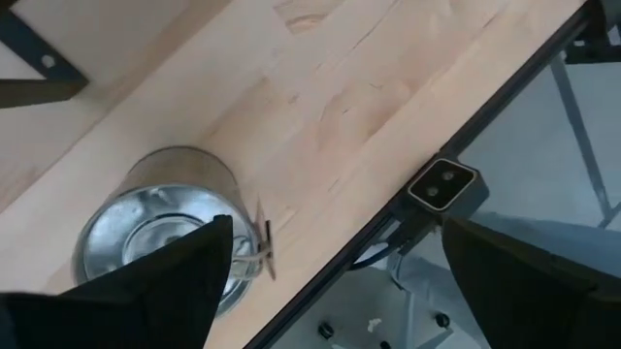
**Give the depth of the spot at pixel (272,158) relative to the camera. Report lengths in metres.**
0.234

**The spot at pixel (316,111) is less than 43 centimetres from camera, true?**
Yep

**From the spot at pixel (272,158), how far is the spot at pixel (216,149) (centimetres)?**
4.0

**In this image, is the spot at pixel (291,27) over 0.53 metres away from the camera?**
Nope

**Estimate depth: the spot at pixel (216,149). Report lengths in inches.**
8.6

